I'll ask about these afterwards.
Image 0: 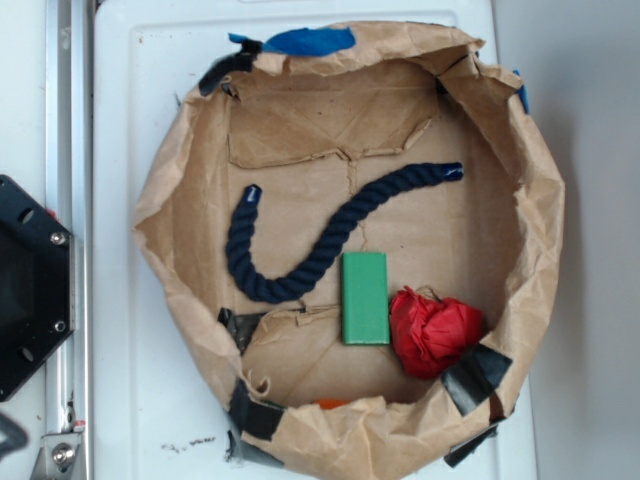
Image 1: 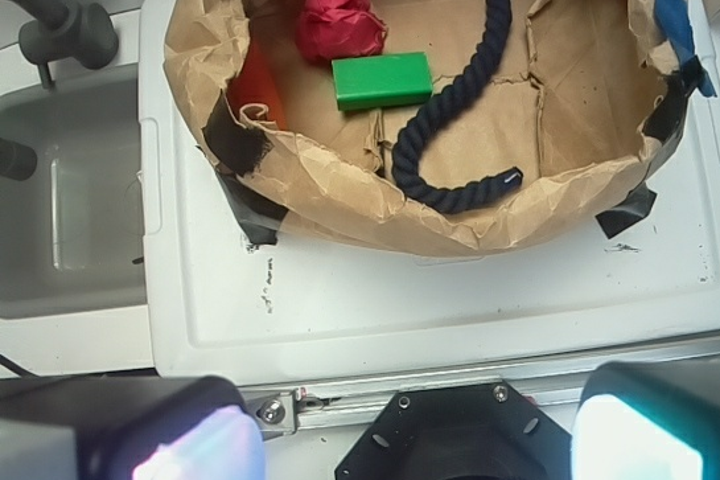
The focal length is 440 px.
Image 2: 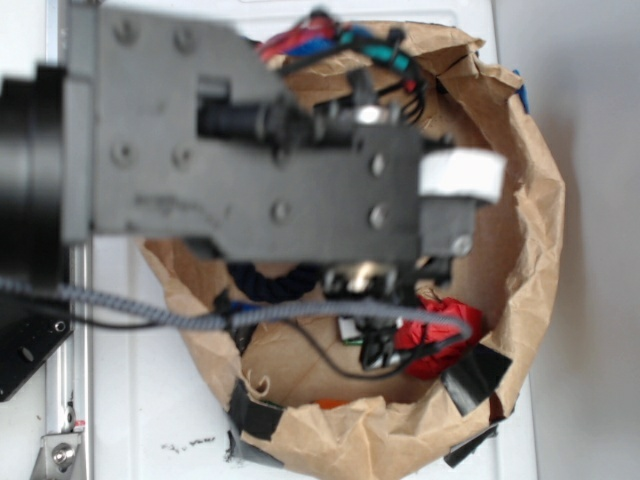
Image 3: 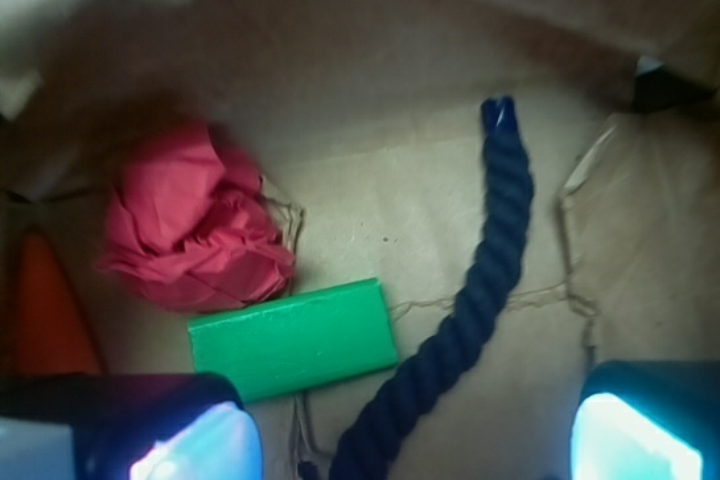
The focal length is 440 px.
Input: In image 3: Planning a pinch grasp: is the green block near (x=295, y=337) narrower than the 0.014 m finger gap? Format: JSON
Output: {"answer": false}
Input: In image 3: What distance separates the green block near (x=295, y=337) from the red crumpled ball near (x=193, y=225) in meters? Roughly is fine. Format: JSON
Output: {"answer_m": 0.05}
